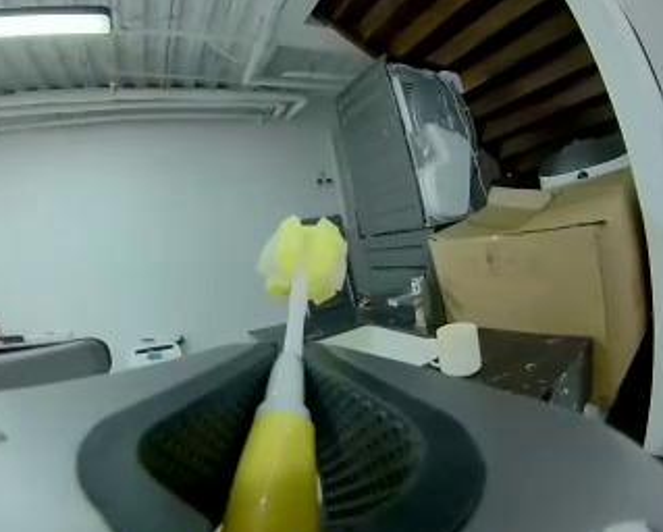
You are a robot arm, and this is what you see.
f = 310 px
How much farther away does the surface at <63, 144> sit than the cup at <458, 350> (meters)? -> 1.37
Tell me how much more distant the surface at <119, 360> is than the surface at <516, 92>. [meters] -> 0.36
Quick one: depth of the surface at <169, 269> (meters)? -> 2.51
